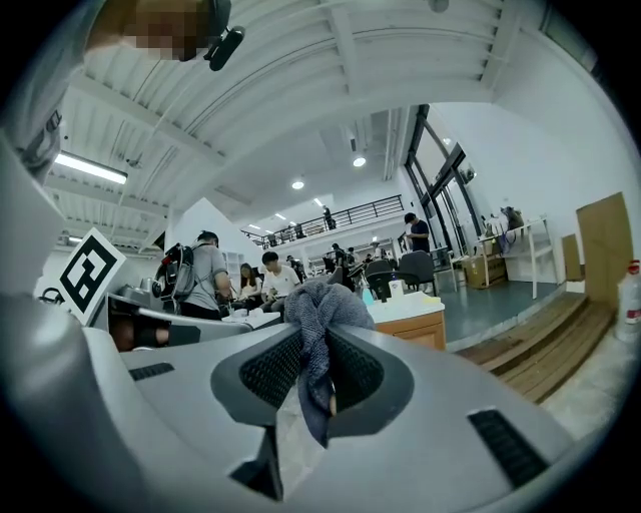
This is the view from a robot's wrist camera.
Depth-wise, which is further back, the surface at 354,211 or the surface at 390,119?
For the surface at 354,211 versus the surface at 390,119, the deeper object is the surface at 354,211.
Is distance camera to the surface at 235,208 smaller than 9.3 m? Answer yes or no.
Yes.
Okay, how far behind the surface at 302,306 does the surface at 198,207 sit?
The difference in camera distance, the surface at 198,207 minus the surface at 302,306, is 3.05 m.
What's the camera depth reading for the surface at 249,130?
Seen from the camera, the surface at 249,130 lies at a depth of 1.48 m.
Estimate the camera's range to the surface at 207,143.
The camera sees the surface at 207,143 at a depth of 1.46 m.
